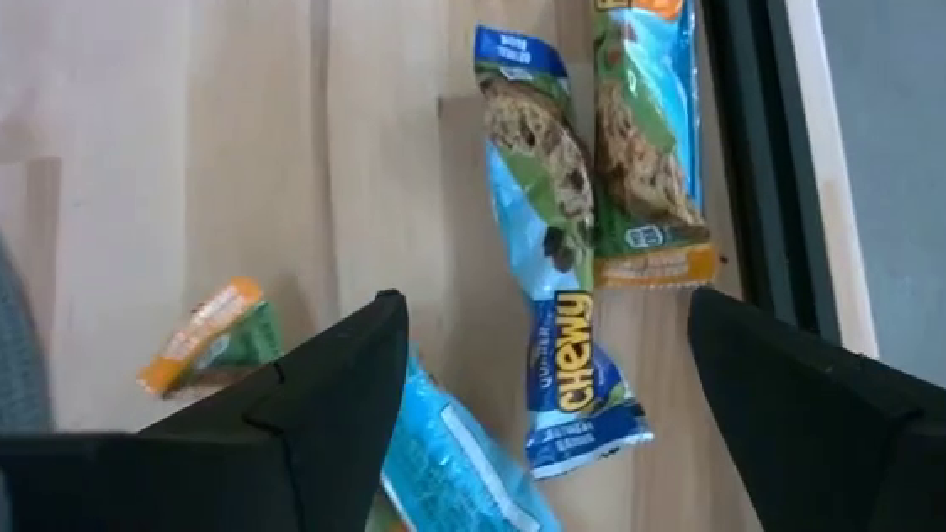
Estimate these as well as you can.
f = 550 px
[request] Tell me the sideways distance I'd have to cover to line up with the blue Quaker Chewy bar at (586, 413). (in cm) Round it. Write numbers in words.
[reply] right by one centimetre
[request] In gripper-forward terms, how far away is the blue Quaker Chewy bar at (586, 413) from the tips, in cm? Round it. Write numbers in words.
[reply] three centimetres
